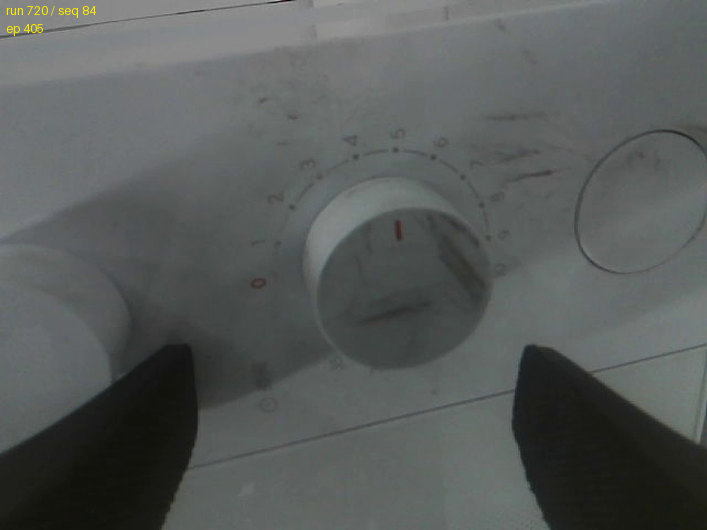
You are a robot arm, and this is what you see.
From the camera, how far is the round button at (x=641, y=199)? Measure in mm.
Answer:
I'd estimate 130 millimeters.
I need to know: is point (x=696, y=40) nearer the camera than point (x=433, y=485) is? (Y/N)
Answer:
Y.
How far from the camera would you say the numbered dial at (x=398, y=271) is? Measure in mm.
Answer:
Its depth is about 106 millimeters.
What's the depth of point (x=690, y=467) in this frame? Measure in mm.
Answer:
Around 74 millimeters.
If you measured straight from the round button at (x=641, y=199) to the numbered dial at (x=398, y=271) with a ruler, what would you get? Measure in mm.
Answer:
roughly 66 millimeters
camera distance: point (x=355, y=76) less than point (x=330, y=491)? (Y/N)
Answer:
Y.
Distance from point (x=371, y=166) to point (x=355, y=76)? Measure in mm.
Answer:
My estimate is 18 millimeters.
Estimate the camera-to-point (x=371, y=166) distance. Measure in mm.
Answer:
It's roughly 114 millimeters from the lens.
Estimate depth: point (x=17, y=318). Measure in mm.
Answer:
Roughly 94 millimeters from the viewpoint.
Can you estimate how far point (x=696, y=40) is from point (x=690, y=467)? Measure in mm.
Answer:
roughly 91 millimeters
